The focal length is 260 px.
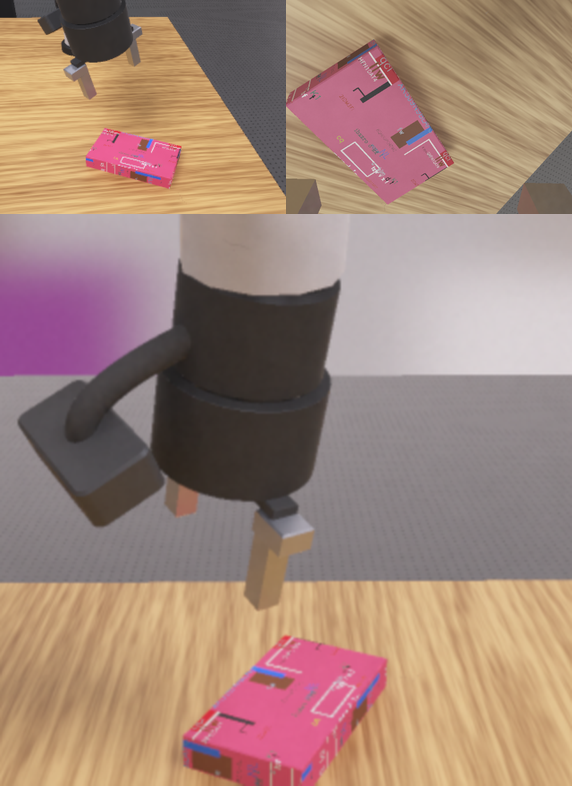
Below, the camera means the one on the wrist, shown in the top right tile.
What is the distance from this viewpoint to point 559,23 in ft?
0.740

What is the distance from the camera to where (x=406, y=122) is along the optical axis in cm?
19.9

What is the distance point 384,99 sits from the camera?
0.183 metres

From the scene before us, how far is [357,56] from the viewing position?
169 millimetres

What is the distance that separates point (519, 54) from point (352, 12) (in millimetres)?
143

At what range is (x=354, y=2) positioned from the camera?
0.167m

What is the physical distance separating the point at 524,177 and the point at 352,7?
0.265 m

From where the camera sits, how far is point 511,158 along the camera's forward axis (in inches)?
11.41

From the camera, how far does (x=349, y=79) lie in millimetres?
169

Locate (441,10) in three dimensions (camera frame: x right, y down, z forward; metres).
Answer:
(0.009, -0.071, 0.188)

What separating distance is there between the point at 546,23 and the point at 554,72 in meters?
0.052

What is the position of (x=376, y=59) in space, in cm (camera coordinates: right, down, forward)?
(-3.5, -3.2, 16.8)

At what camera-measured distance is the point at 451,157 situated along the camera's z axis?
10.25 inches

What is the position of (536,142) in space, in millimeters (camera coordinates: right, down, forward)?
(118, 40, 290)

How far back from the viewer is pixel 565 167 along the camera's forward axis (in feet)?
5.623
